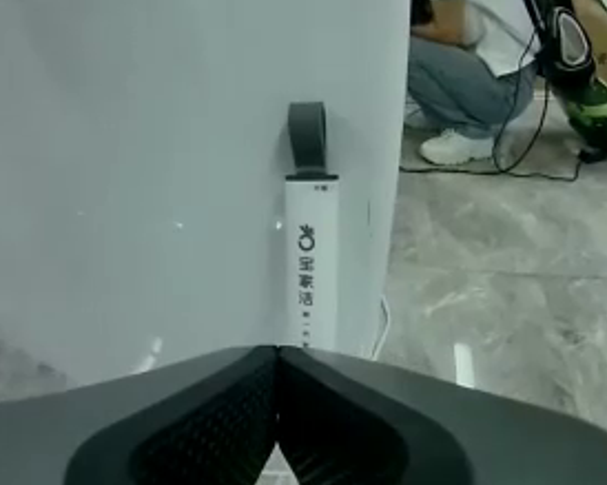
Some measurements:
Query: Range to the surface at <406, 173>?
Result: I'd say 36.3 inches.
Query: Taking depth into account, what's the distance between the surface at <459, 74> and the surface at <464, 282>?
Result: About 21.9 inches apart.
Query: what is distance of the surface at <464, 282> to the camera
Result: Around 24.7 inches.
